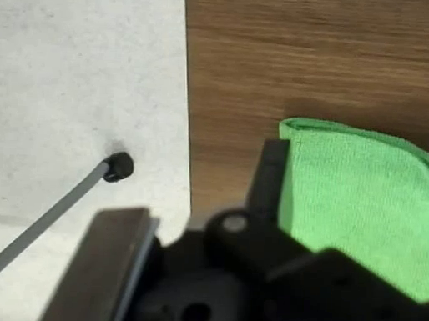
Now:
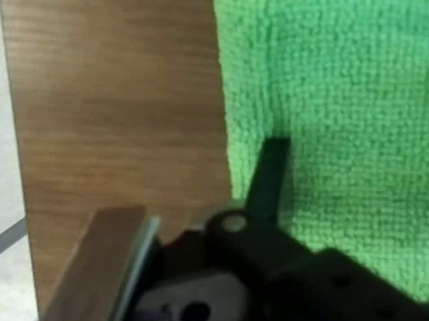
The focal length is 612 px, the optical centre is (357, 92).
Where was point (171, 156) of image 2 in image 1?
hidden
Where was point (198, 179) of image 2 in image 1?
hidden
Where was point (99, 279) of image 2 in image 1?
on the gripper
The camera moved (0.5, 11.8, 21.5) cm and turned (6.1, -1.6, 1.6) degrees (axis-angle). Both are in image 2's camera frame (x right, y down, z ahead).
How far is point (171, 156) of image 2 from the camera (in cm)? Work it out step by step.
In image 1: hidden, so can't triangulate
Depth ≈ 17.3 cm
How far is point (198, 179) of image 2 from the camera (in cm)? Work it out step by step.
In image 1: hidden, so can't triangulate
Depth ≈ 17.4 cm
